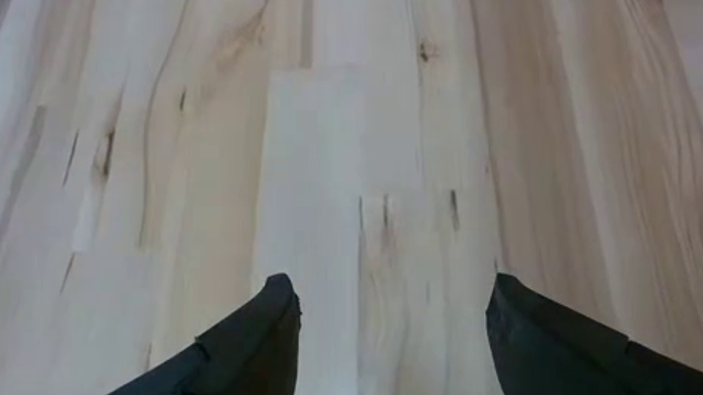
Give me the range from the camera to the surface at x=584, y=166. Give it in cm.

about 18.9 centimetres

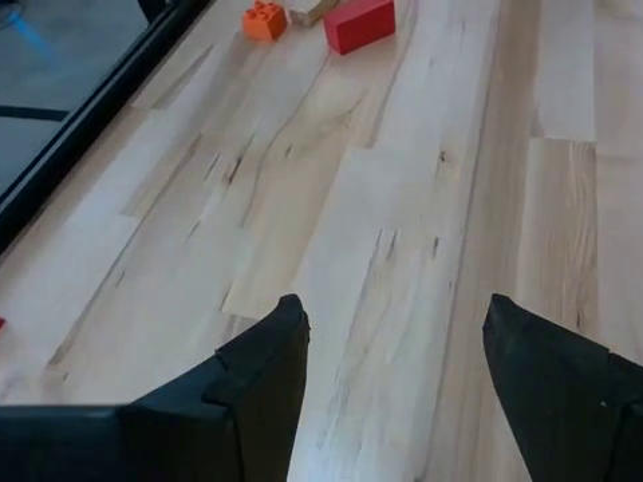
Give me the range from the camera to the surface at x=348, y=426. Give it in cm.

about 21.7 centimetres

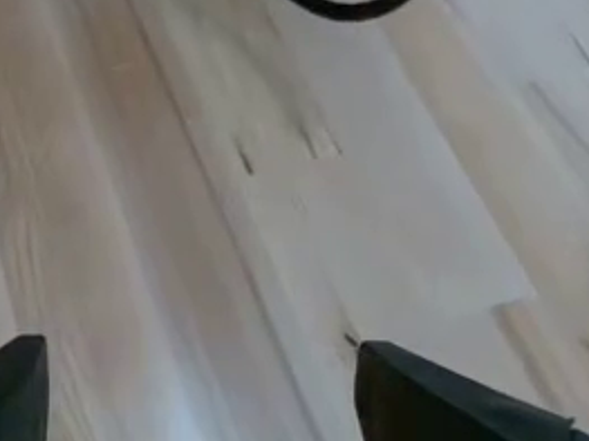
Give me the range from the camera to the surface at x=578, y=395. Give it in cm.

about 25.8 centimetres

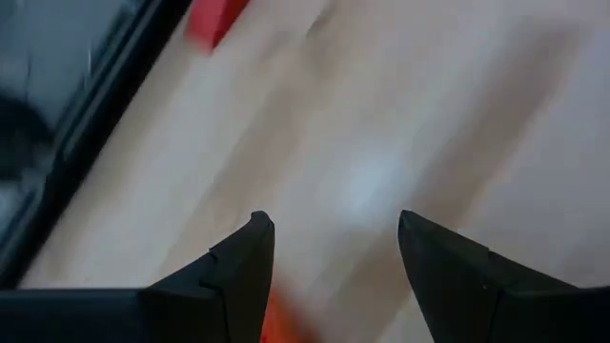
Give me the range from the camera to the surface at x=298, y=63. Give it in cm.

about 19.1 centimetres

